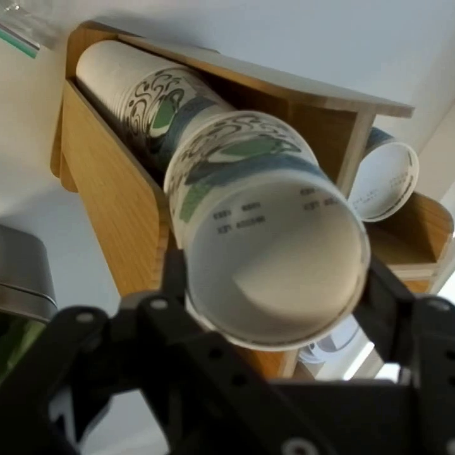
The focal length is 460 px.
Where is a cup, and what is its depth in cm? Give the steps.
Pixel: (385, 182)
Endpoints: (372, 221), (399, 141)
Span in the image = √((399 - 372)² + (221 - 141)²) = 84 px
Actual span ≈ 6.5 cm
Depth = focal length × actual span / span in the image = 460 × 6.5 / 84 = 35.6 cm
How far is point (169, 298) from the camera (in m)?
0.126
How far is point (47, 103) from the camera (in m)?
0.646
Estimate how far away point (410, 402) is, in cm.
9.0
